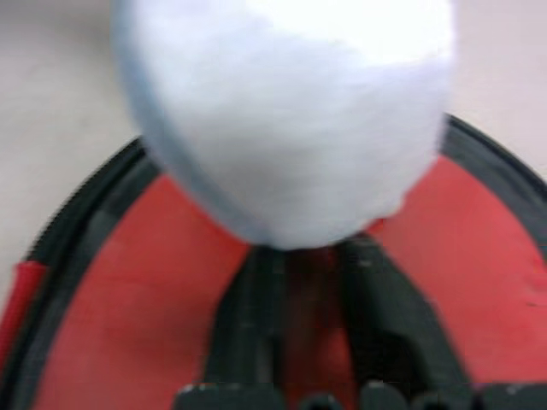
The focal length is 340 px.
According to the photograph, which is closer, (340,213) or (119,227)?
(340,213)

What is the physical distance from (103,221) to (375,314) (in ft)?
0.27

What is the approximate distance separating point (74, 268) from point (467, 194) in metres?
0.13

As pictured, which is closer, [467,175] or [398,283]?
[398,283]

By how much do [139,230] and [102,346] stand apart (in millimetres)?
34

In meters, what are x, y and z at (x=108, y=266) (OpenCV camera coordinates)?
(-0.048, 0.018, 0.100)

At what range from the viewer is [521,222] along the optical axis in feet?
0.37

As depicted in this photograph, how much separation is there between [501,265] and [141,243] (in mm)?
113

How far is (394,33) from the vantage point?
0.06 meters

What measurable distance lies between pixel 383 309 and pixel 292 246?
22 mm

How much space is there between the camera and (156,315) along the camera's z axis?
0.09 m

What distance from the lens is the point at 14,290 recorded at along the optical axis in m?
0.09

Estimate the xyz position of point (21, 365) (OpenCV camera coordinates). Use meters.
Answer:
(-0.064, 0.041, 0.086)

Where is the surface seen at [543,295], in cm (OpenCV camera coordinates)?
(8.3, 2.7, 10.1)

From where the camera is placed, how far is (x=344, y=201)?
0.240 ft

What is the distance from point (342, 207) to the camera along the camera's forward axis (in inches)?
2.88

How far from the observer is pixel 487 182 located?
0.387 ft

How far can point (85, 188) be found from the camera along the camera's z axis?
0.336ft

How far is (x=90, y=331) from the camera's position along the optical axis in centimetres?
9.3

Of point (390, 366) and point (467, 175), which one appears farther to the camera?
point (467, 175)

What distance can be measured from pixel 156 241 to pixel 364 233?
0.205ft
